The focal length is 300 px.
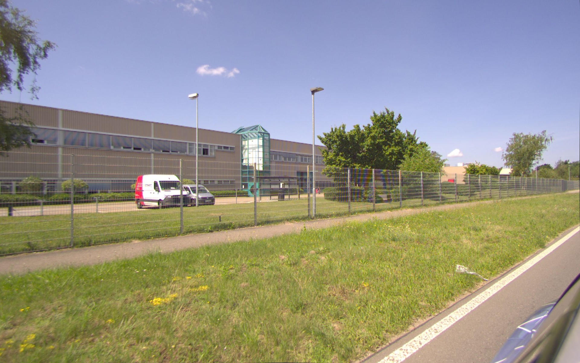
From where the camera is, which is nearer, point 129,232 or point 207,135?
point 129,232

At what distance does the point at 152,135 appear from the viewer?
4052 cm

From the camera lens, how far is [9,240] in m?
6.75

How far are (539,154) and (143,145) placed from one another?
53.1 m

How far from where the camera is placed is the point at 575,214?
12.1 meters

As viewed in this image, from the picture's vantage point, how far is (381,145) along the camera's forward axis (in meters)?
31.4

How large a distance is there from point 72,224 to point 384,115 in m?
24.9

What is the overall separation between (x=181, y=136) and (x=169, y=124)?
2.29 metres

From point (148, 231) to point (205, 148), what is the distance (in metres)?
41.3

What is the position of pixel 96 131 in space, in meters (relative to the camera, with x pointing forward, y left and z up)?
(35.72, 22.61, 5.37)

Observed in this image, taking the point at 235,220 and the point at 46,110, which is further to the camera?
the point at 46,110

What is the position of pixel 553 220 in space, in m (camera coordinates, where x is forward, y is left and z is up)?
(10.81, -9.65, -1.48)

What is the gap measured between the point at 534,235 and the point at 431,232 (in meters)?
2.59

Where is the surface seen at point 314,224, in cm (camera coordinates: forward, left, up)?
(1014, -98, -152)

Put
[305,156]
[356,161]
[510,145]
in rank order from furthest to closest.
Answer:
[305,156] → [510,145] → [356,161]

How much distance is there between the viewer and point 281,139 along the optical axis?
58.0 meters

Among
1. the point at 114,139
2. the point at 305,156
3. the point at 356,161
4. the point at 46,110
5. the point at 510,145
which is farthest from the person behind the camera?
the point at 305,156

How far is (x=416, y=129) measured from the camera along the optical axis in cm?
4087

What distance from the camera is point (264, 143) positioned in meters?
55.1

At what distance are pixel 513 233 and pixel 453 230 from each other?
5.11 ft

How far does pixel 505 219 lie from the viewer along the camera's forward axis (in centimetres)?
1161

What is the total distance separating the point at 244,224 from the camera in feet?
32.1

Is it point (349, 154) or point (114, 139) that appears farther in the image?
point (114, 139)
